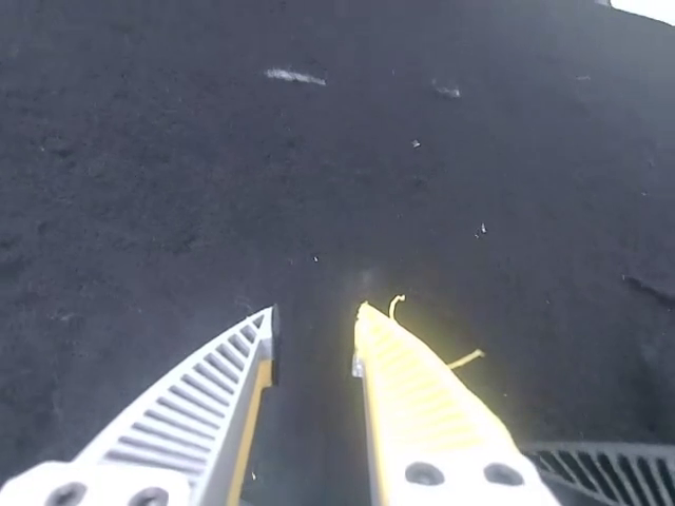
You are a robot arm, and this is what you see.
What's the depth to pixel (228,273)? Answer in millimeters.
202 millimeters

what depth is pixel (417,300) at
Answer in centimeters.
21.4 centimeters

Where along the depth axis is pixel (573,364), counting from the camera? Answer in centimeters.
21.4 centimeters

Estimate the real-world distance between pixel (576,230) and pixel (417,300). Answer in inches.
4.2 inches

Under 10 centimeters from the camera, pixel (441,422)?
Yep

